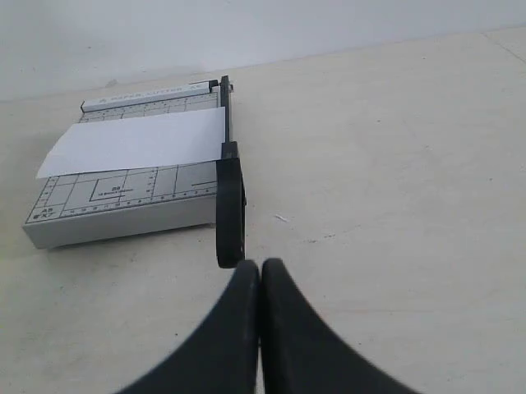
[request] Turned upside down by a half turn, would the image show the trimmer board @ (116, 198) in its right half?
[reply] yes
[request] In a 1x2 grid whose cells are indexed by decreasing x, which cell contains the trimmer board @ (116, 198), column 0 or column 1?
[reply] column 1
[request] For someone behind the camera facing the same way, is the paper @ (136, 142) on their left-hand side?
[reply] yes
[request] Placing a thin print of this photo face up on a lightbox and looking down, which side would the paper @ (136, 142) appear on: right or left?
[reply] left
